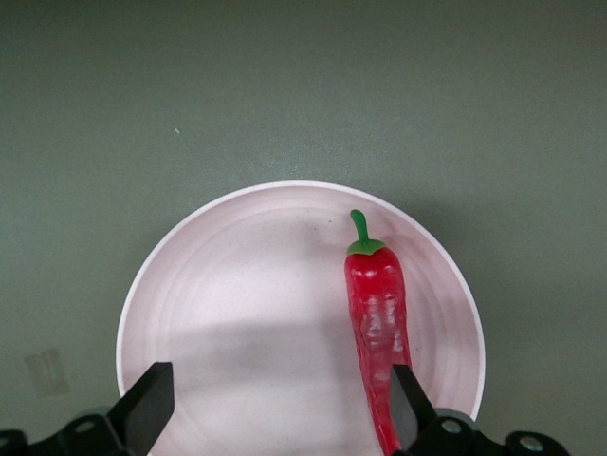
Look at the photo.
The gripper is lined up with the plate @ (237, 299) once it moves 3.0 centimetres left and 1.8 centimetres up.
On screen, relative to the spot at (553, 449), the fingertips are higher.
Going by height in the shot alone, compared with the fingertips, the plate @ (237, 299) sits higher.
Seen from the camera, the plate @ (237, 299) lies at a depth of 21.7 centimetres.
